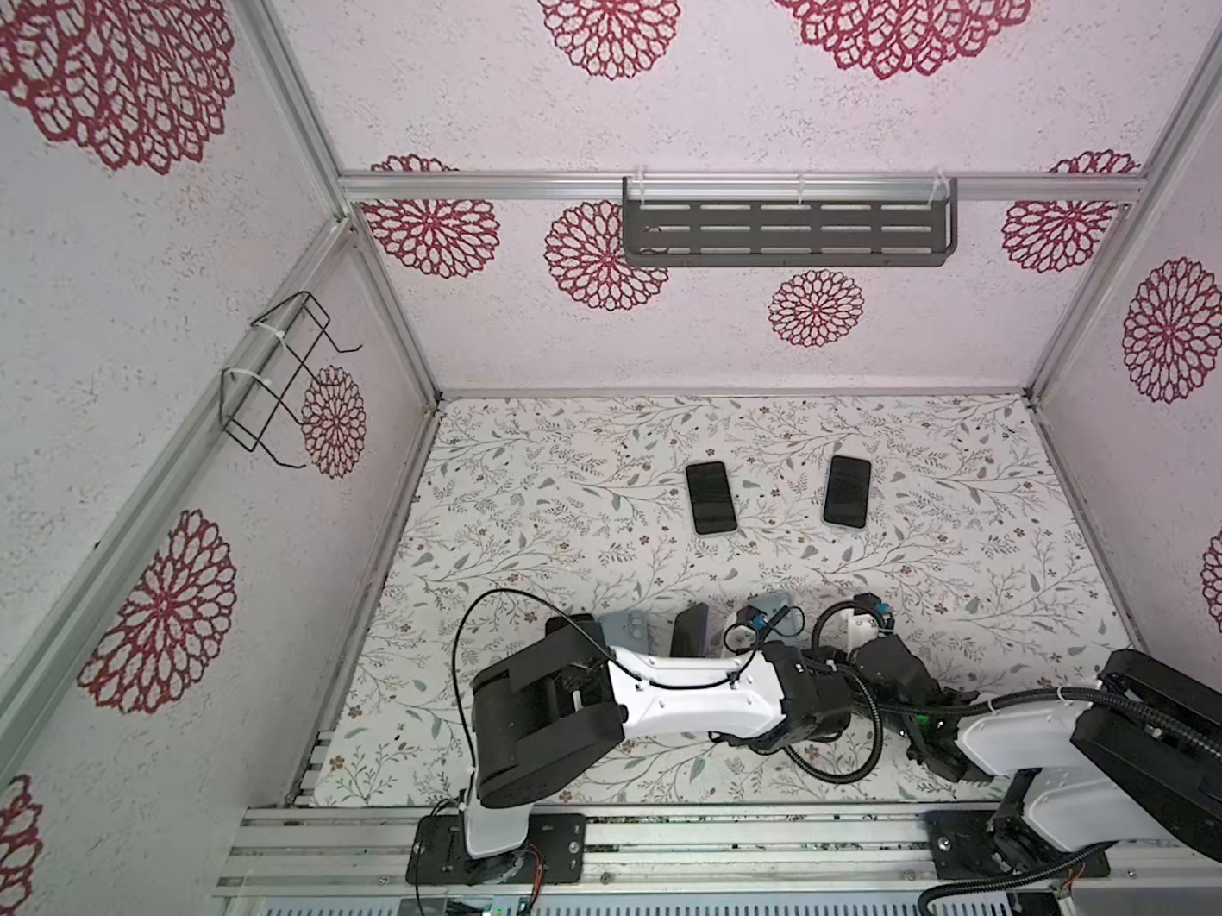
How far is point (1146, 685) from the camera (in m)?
0.487
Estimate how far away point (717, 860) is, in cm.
75.6
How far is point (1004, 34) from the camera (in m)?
0.809
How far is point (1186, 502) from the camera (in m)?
0.920
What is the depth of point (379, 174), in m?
0.928
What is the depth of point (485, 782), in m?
0.457
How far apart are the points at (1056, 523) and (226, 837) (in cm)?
123.0
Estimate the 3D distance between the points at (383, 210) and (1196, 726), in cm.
115.0
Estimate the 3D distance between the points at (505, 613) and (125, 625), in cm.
42.9
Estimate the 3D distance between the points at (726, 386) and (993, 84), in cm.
65.3
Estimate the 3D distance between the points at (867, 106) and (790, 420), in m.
0.528
